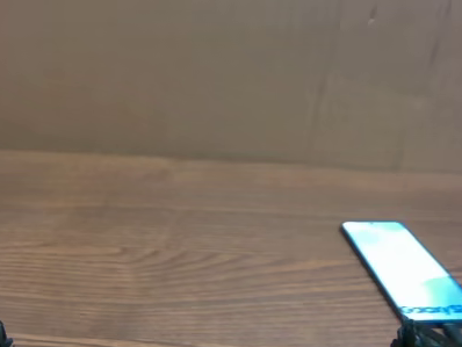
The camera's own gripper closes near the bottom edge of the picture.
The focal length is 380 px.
(1) I need the approach-axis distance from the fingertips to the phone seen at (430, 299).
a) 1997 millimetres b) 925 millimetres c) 428 millimetres d) 198 millimetres
Solution: d
